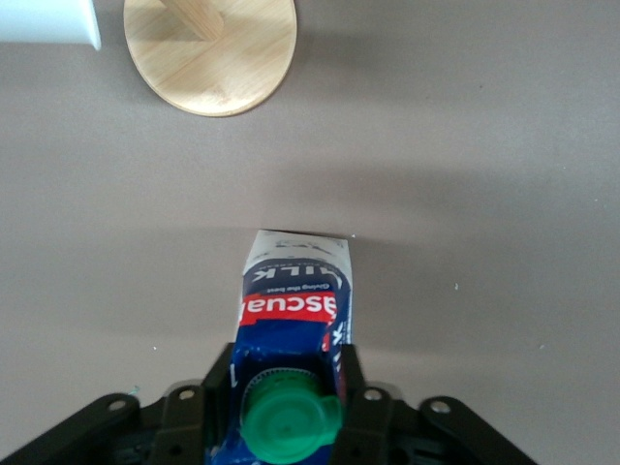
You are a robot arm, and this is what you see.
I need the actual distance from the surface at (558, 91) to the surface at (589, 248), not the on-screen one.
=> 132 mm
Can the camera see the milk right now?
=> yep
Point to the green cap, then give the depth in millimetres.
=> (291, 426), 127 mm
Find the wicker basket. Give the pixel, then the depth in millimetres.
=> I don't see any wicker basket in this image.
